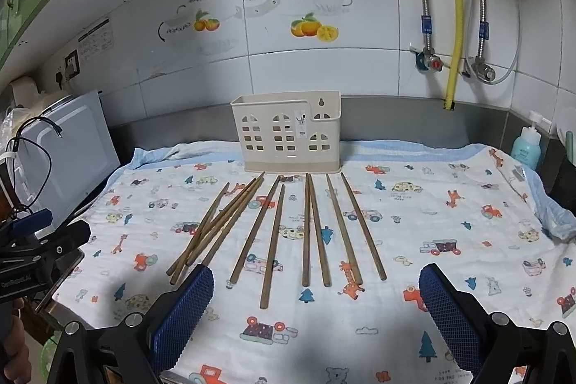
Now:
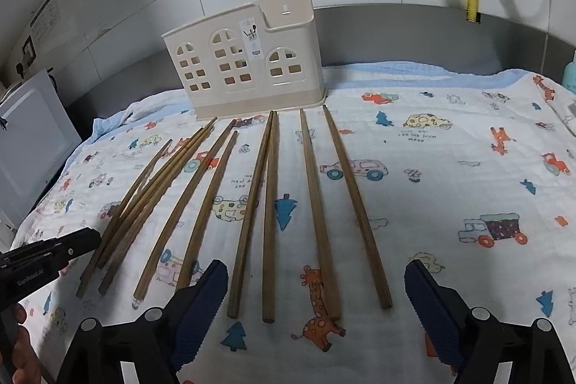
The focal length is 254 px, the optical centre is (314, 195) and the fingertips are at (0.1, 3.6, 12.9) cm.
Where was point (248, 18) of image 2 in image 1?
[301, 109]
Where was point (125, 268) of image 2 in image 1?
[213, 265]
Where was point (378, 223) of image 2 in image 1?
[377, 242]
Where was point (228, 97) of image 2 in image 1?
[275, 159]
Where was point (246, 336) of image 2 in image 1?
[313, 294]
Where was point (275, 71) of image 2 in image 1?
[312, 147]
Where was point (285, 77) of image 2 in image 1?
[318, 151]
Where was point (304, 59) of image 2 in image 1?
[332, 142]
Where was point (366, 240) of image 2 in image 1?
[372, 249]
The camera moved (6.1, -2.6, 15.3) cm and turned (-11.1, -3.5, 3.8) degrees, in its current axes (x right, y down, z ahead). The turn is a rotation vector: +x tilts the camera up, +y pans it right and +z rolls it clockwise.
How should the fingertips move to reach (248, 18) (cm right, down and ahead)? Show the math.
Match in image 1: (301, 109)
Lens distortion: too large to triangulate
Estimated depth ≈ 21.8 cm
Right of the camera ≈ -7.1 cm
Down from the camera ≈ -19.0 cm
Offset = (right, down, depth) - fingertips = (-7.1, -19.0, 21.8) - (0.1, 3.6, 12.9) = (-7.2, -22.6, 8.9) cm
If I closed now, would that point be between the fingertips? no
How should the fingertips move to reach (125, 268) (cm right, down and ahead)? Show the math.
Match in image 1: (213, 265)
Lens distortion: too large to triangulate
Estimated depth ≈ 17.2 cm
Right of the camera ≈ -16.7 cm
Down from the camera ≈ 6.5 cm
Offset = (right, down, depth) - fingertips = (-16.7, 6.5, 17.2) - (0.1, 3.6, 12.9) = (-16.8, 2.9, 4.3) cm
If I closed now, would that point be between the fingertips? no
